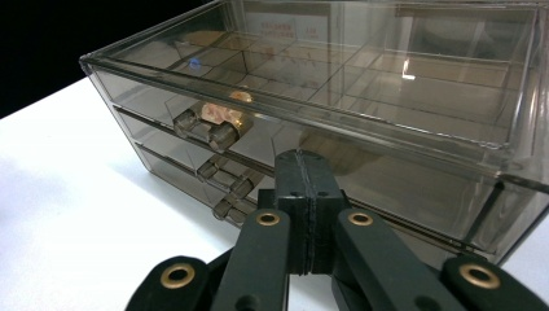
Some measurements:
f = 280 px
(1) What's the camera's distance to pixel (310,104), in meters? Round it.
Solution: Approximately 0.09 m.
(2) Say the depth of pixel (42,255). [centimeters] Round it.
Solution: Approximately 20 cm.
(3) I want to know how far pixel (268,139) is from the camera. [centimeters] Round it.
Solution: Approximately 10 cm.
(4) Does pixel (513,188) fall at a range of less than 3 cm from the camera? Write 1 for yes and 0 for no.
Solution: 0
